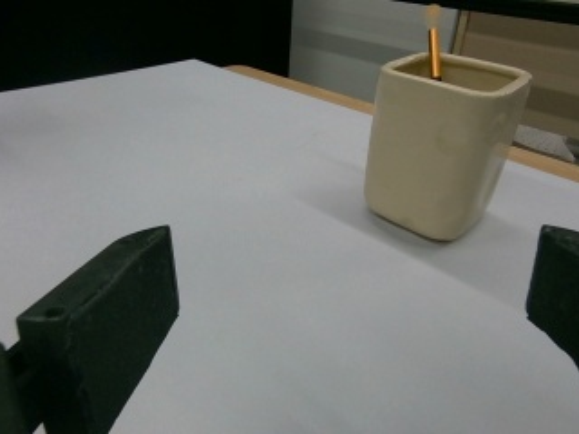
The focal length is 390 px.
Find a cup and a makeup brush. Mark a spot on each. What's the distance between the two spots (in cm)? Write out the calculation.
Cup: pixel (444, 122), depth ≈ 22.8 cm
Makeup brush: pixel (431, 40), depth ≈ 28.2 cm
Difference across the image ≈ 7.3 cm
Depth difference = 28.2 - 22.8 = 5.4 cm
Total distance = sqrt(difference across the image^2 + depth difference^2) = sqrt(7.3^2 + 5.4^2) = 9.1 cm
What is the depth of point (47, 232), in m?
0.265
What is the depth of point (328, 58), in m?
1.722
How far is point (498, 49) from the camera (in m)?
1.286
